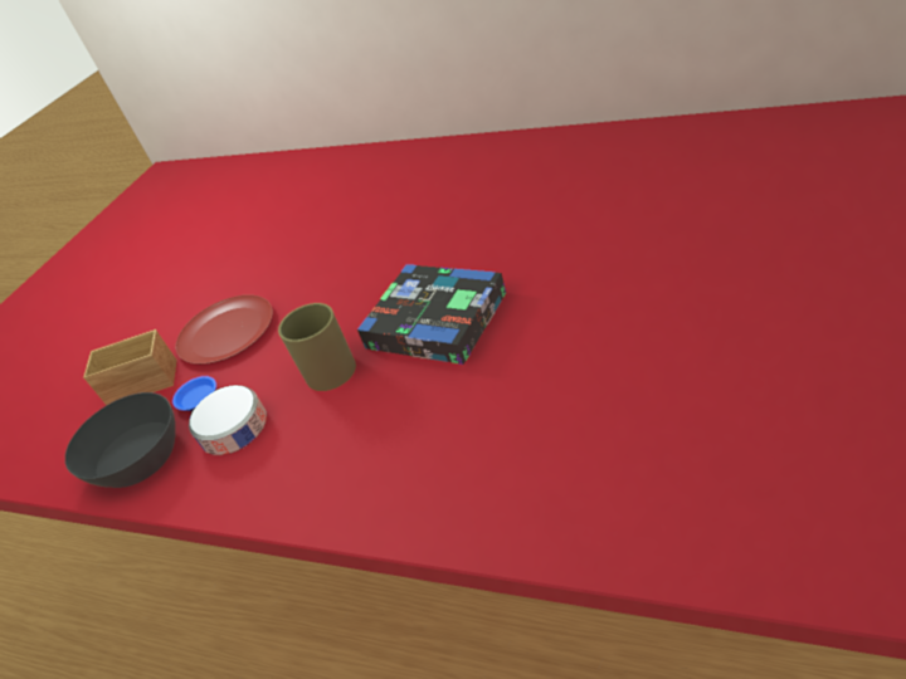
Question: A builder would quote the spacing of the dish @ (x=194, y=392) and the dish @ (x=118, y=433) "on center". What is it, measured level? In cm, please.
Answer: 10.2

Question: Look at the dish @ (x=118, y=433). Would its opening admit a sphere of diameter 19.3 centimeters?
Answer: No.

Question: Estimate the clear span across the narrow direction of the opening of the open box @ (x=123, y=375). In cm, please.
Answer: 5.1

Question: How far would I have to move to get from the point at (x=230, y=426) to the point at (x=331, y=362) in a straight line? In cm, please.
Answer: 13.5

